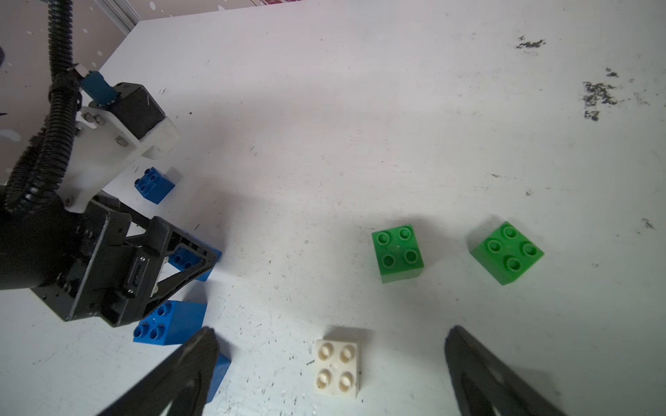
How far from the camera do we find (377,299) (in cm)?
20.0

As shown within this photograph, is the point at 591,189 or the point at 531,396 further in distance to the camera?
the point at 591,189

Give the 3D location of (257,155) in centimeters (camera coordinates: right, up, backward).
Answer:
(-9.4, 5.9, -29.8)

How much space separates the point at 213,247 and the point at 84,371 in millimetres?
163

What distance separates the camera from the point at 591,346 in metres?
0.159

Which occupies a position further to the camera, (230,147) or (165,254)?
(230,147)

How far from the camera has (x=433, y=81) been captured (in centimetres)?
28.3

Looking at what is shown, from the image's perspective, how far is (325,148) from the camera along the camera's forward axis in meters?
0.279

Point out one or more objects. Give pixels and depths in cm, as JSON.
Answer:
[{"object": "white brick", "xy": [336, 367], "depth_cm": 16.9}]

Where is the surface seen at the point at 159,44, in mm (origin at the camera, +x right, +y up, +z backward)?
(-360, 315, -489)

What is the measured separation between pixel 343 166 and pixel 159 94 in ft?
1.236

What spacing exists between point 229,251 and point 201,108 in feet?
0.778

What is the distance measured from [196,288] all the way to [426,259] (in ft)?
0.750

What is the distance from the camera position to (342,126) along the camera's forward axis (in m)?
0.286

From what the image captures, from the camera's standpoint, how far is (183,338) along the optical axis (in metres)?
0.203

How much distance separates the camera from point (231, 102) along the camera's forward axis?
0.354 metres

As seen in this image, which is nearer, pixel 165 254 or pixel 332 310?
pixel 165 254

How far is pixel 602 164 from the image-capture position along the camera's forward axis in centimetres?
20.3
